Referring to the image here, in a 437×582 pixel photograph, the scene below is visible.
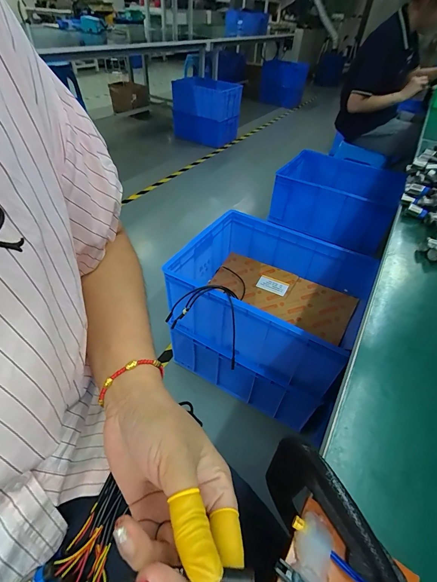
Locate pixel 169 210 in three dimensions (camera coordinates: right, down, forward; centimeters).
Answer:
(-37.0, -60.3, 224.3)

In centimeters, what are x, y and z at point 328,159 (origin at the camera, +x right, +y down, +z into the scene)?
(54.4, -65.1, 147.5)

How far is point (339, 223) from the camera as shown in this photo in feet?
4.41

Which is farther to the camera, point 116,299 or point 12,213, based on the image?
point 116,299

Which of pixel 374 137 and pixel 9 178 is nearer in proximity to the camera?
pixel 9 178

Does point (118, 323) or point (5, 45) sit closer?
point (5, 45)

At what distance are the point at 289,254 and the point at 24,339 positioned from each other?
0.93m

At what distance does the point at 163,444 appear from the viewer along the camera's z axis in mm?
198

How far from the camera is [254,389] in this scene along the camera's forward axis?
92.2cm

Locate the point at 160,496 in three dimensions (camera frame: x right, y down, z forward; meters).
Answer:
(-0.043, 0.153, 0.222)

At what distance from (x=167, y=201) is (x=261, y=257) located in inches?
54.14

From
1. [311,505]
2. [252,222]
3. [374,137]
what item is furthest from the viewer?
[374,137]

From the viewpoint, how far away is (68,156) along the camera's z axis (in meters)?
0.22

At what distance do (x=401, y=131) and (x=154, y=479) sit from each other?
197.3 cm

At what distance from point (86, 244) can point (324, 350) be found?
0.57 m

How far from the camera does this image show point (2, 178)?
163 mm

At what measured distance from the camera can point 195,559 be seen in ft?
0.53

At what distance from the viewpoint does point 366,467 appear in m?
0.23

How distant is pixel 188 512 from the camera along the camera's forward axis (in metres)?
0.18

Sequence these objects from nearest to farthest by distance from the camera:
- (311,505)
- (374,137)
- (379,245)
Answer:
(311,505) < (379,245) < (374,137)

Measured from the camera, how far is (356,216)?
127.0 cm

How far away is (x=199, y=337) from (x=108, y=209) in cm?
67.3

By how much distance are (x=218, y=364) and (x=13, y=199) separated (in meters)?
0.82
